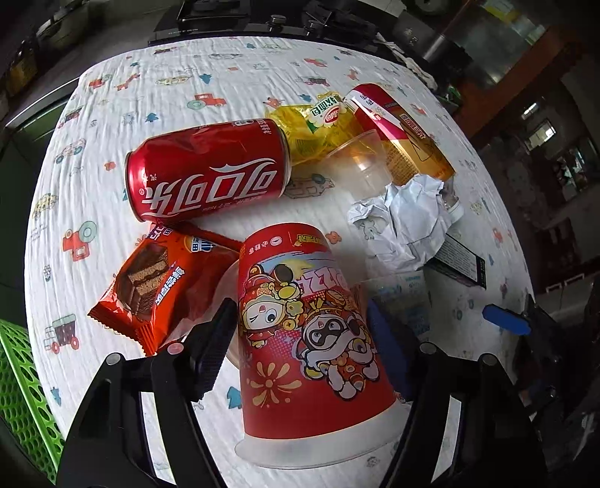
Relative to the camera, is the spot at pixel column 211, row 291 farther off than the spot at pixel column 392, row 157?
no
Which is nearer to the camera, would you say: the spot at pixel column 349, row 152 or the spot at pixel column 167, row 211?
Going with the spot at pixel column 167, row 211.
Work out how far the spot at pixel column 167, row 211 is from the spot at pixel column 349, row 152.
I get 15.0 centimetres.
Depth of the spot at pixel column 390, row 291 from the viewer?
It's roughly 15.1 centimetres from the lens.
